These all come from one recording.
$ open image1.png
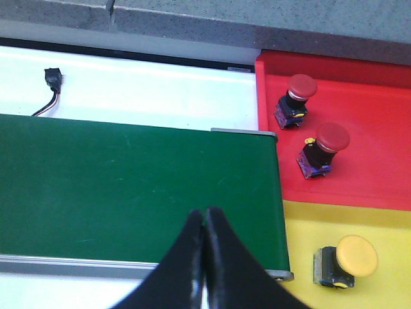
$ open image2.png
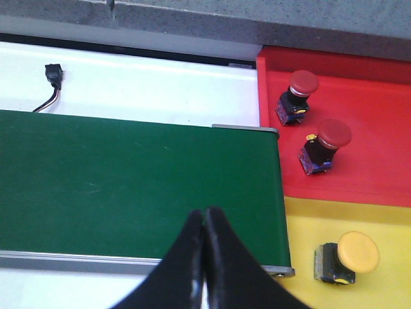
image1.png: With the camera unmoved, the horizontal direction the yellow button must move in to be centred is left.
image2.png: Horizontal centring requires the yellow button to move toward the left.
